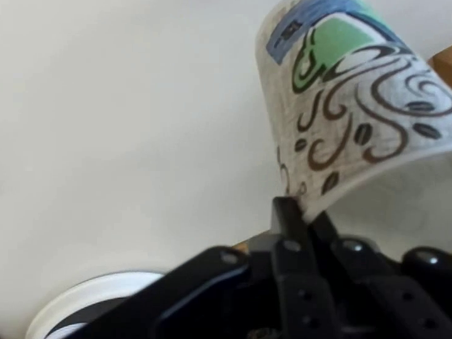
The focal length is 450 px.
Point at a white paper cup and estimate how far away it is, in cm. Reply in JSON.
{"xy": [395, 162], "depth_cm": 12.6}
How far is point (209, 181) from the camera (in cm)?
47.6
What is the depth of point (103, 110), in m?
0.406
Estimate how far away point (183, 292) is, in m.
0.104
